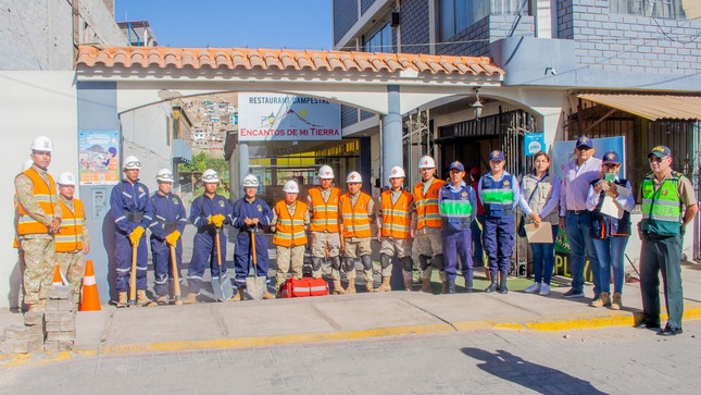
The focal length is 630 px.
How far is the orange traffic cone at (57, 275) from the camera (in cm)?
726.2
